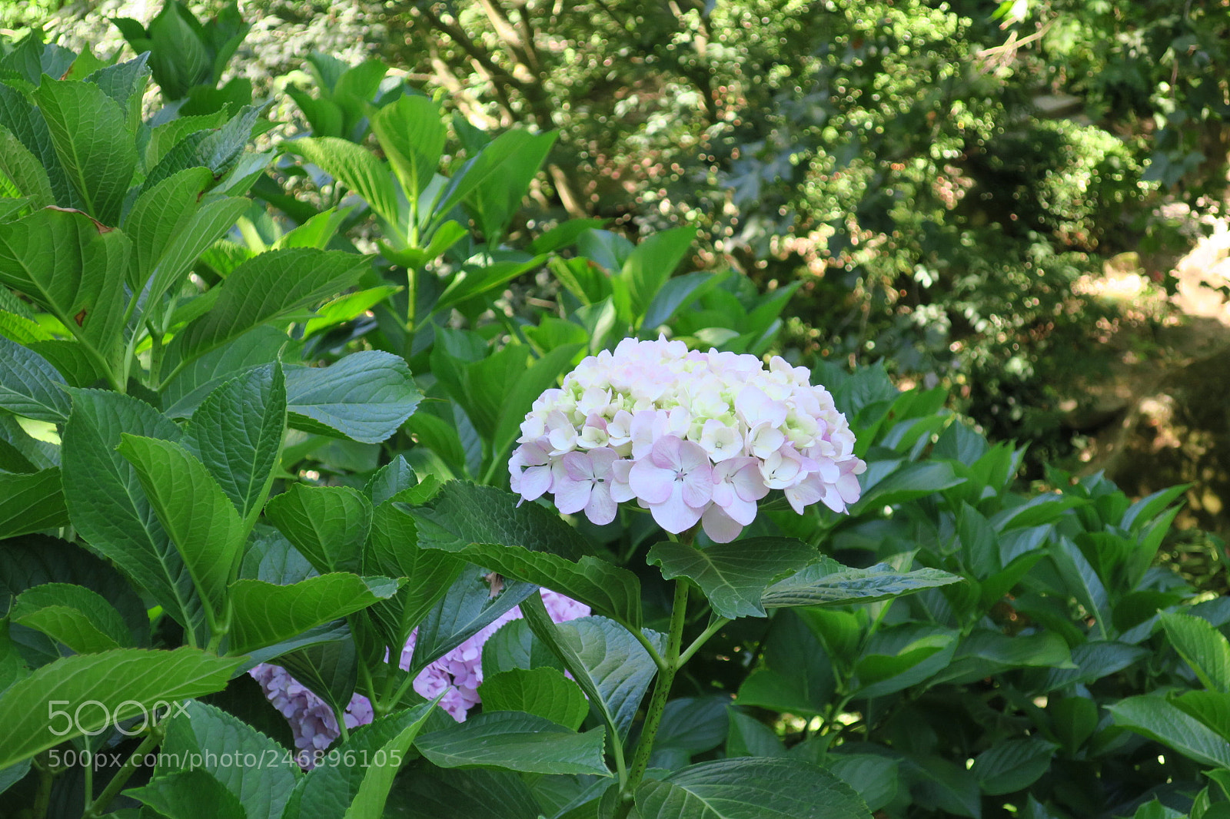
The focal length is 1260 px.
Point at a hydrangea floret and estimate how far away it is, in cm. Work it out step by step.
Pixel: (686, 439)
Edges: (520, 437), (852, 442)
Apparent size = sqrt((852 - 520)^2 + (442 - 437)^2) = 332 px
Actual size: about 17.5 cm
Distance from the camera = focal length * actual size / apparent size = 1260 * 17.5 / 332 = 66.4 cm
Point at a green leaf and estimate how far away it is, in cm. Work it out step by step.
Pixel: (124, 499)
Edges: (83, 390), (191, 628)
Apparent size = sqrt((191 - 83)^2 + (628 - 390)^2) = 261 px
Actual size: about 12.7 cm
Distance from the camera = focal length * actual size / apparent size = 1260 * 12.7 / 261 = 61.3 cm
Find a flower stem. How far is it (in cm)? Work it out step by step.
Pixel: (657, 698)
Edges: (623, 817), (686, 581)
Apparent size = sqrt((686 - 623)^2 + (817 - 581)^2) = 244 px
Actual size: about 13.1 cm
Distance from the camera = focal length * actual size / apparent size = 1260 * 13.1 / 244 = 67.6 cm
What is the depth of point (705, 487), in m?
0.635
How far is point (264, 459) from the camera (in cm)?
61.7
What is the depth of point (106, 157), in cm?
70.6
